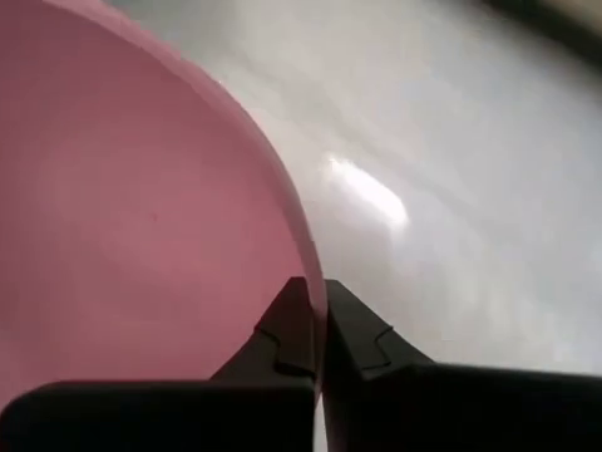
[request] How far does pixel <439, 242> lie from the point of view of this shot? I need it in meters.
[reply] 0.234 m
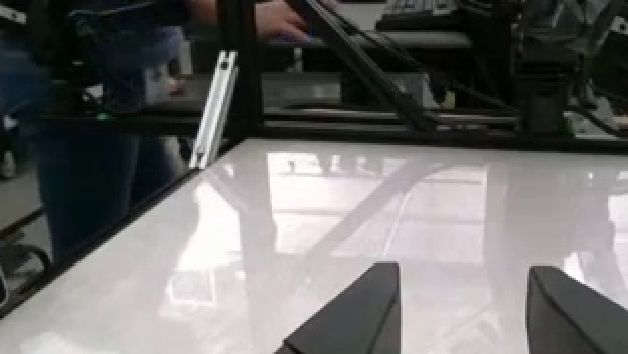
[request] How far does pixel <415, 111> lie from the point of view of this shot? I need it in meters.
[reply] 0.824 m
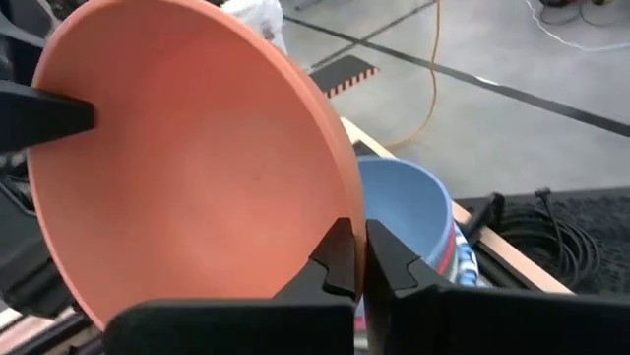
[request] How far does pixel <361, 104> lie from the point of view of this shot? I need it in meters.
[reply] 2.031 m
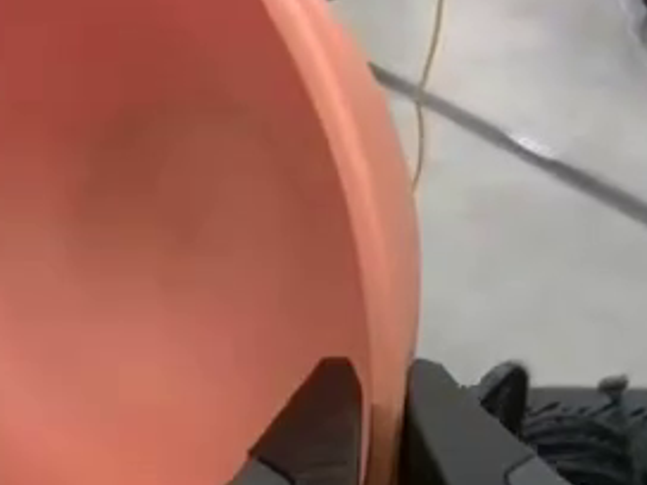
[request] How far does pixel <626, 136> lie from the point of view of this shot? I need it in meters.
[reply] 2.172 m
